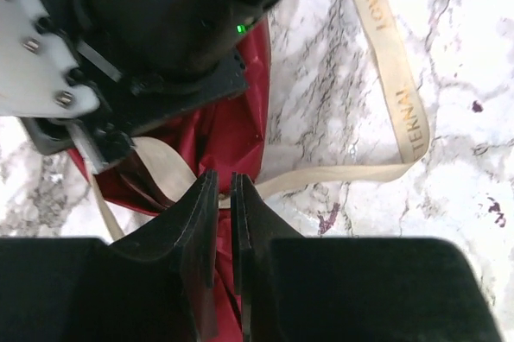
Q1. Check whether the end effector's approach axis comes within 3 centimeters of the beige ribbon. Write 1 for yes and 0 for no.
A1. 0

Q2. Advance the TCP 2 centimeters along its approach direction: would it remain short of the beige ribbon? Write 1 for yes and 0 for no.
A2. 1

